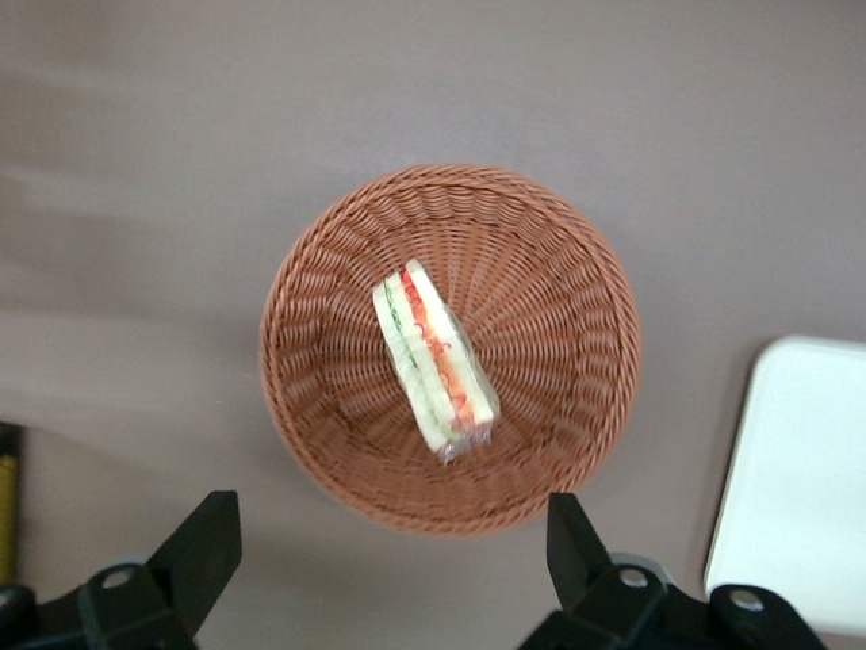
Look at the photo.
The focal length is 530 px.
**Question:** What is the position of the sandwich in inches, measured from the camera along the axes x right, y up, z forward?
**Answer:** [-0.1, -0.8, 14.2]

